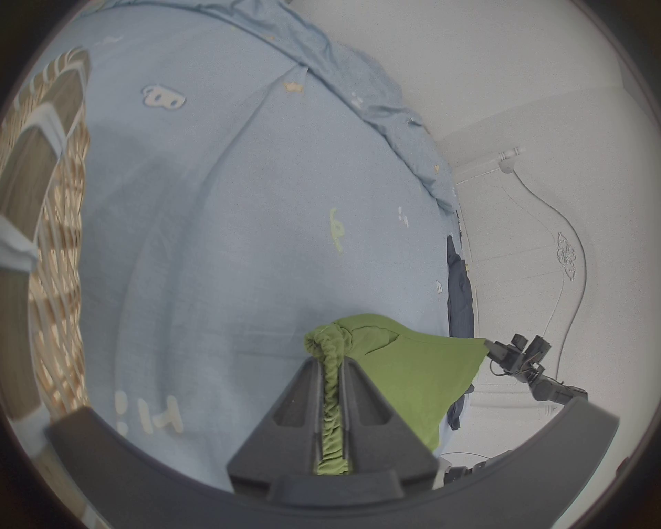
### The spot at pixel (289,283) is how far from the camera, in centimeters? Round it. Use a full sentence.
Relative to the camera, the spot at pixel (289,283) sits at a depth of 15 centimeters.

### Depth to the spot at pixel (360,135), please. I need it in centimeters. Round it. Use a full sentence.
The camera sees the spot at pixel (360,135) at a depth of 29 centimeters.

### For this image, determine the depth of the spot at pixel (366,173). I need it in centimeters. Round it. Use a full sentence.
Seen from the camera, the spot at pixel (366,173) lies at a depth of 27 centimeters.

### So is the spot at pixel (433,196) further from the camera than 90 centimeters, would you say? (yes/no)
No.

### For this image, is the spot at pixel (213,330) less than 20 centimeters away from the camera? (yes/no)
Yes.

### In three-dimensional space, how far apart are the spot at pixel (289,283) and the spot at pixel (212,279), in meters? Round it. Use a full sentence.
The vector from the spot at pixel (289,283) to the spot at pixel (212,279) has a length of 0.06 meters.

